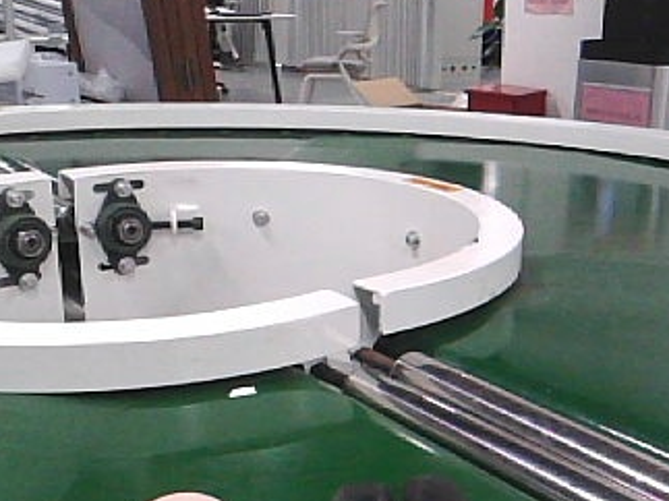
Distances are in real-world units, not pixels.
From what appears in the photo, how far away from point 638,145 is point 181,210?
0.69m

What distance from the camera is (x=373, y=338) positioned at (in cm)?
71.4

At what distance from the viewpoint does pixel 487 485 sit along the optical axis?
1.711 ft

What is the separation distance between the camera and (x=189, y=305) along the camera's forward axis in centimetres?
118.9

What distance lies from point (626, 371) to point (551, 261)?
0.28 metres

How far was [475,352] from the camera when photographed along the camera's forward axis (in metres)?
0.71

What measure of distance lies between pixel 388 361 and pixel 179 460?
0.19 m

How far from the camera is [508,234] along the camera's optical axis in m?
0.86

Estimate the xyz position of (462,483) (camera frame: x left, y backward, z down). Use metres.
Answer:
(-0.067, -0.527, 0.122)

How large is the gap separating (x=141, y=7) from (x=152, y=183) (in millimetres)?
1023

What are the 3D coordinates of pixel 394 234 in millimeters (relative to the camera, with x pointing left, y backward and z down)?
(-65, -1098, -17)

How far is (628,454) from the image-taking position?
554 millimetres

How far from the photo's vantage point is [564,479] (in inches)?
20.82

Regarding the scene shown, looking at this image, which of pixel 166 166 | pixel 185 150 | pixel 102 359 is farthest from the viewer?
pixel 185 150

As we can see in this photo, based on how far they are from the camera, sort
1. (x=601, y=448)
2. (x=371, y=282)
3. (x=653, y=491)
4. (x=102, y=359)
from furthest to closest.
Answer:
(x=371, y=282) > (x=102, y=359) > (x=601, y=448) > (x=653, y=491)

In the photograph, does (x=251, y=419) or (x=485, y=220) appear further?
(x=485, y=220)

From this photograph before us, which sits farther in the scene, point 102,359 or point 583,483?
point 102,359

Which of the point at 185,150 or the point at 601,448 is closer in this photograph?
the point at 601,448

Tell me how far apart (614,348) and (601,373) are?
48mm

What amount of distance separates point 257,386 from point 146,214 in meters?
0.53

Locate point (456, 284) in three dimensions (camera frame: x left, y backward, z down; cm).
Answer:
(-9.1, -75.3, 2.5)

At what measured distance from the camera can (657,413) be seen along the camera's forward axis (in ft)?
2.00

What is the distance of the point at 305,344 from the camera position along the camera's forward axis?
0.67m
